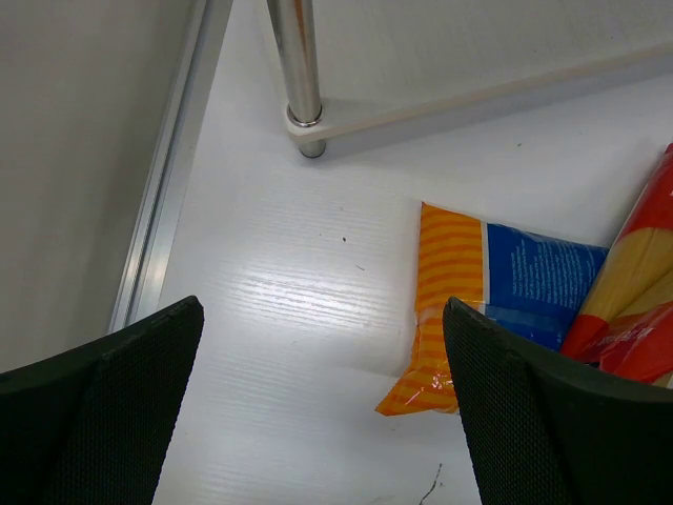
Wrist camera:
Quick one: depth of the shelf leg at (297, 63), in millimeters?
about 259 millimeters
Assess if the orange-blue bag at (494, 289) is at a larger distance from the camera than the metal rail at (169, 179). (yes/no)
no
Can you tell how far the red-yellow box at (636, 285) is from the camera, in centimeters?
about 30 centimeters
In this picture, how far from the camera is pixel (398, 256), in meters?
about 0.38 meters
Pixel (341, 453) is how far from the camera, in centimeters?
about 35 centimeters
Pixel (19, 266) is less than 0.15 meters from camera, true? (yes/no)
no
